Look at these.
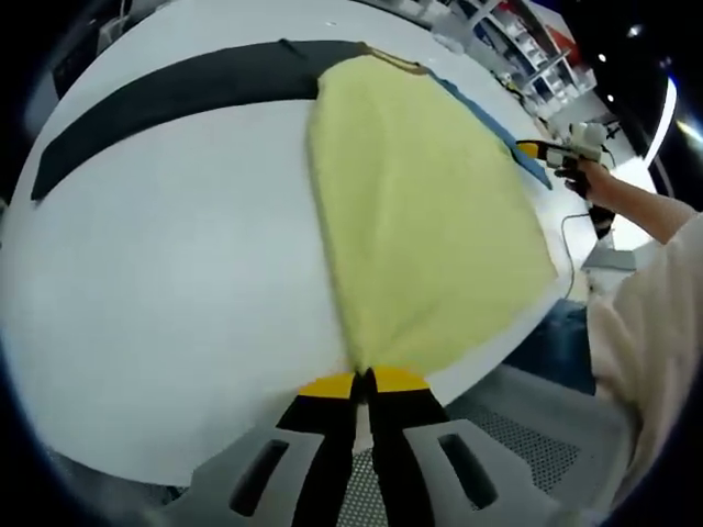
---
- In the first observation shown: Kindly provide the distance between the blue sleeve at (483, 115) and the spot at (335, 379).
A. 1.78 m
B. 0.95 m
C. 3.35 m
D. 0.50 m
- D
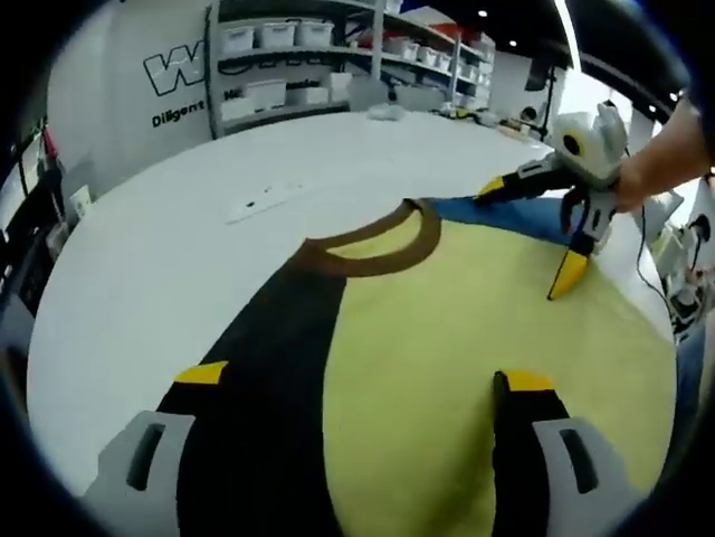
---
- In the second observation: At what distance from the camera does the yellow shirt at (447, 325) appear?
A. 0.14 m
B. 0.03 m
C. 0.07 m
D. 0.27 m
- A
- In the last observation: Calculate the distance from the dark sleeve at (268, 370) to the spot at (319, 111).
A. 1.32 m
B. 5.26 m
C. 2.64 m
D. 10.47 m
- C
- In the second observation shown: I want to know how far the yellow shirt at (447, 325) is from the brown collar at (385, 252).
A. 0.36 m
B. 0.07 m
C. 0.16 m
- B
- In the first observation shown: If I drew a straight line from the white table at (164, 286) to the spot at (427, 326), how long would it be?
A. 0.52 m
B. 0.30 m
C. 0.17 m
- C
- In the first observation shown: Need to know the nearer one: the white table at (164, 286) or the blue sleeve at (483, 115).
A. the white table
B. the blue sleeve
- A
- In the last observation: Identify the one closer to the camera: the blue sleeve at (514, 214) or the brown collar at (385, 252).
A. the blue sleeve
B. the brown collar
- B
